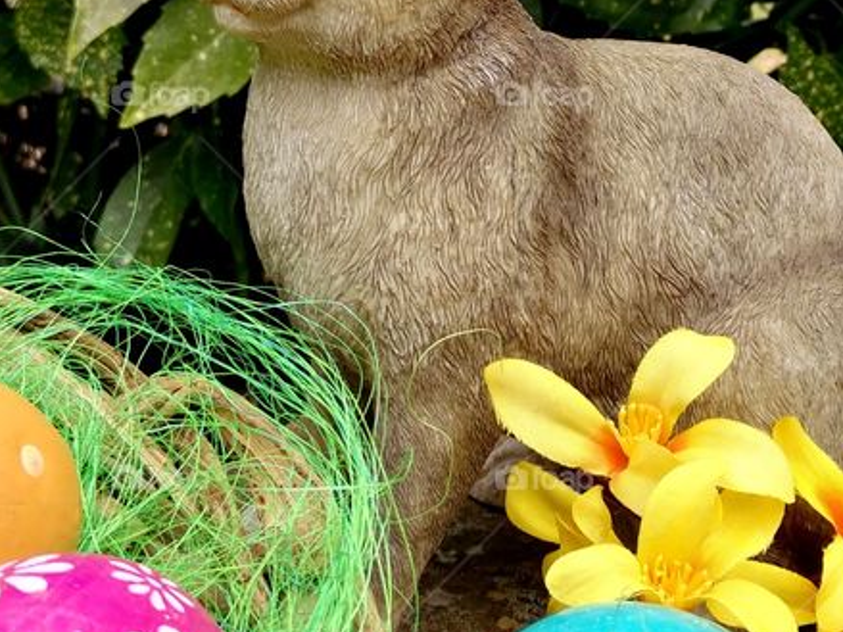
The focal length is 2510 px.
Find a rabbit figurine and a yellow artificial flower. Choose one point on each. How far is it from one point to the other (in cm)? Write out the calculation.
Rabbit figurine: pixel (513, 116), depth ≈ 56.7 cm
Yellow artificial flower: pixel (640, 421), depth ≈ 56.4 cm
Gap in the image plane ≈ 7.4 cm
Depth gap = 56.7 − 56.4 = 0.3 cm
Distance = √(gap in the image plane² + depth gap²) = √(7.4² + 0.3²) = 7.4 cm
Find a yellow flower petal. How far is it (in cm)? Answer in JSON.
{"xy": [552, 417], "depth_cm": 56.3}
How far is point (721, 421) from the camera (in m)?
0.564
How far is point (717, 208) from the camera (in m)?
0.579
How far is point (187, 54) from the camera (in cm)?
65.7
